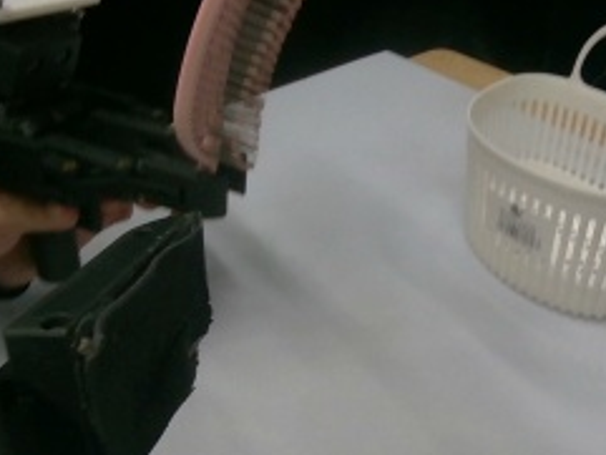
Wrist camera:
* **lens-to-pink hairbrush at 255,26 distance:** 22.4 cm.
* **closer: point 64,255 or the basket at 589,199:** The basket at 589,199.
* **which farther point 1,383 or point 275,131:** Point 275,131.
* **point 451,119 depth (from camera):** 53.5 cm.
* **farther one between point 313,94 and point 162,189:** Point 313,94.
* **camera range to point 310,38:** 149.8 cm.
